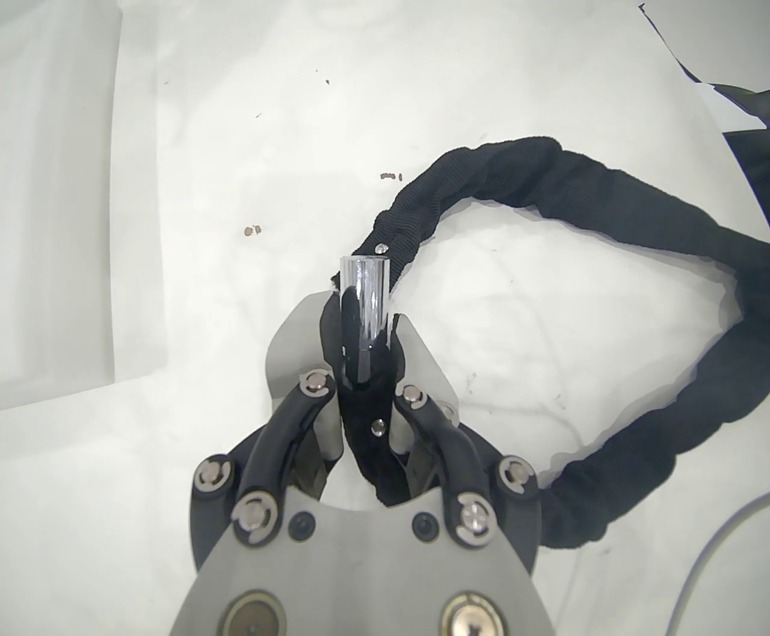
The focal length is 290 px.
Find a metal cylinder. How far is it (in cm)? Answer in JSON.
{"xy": [364, 277], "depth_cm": 11.6}
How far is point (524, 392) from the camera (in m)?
0.133
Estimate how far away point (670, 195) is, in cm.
13.2
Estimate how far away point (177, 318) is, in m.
0.151
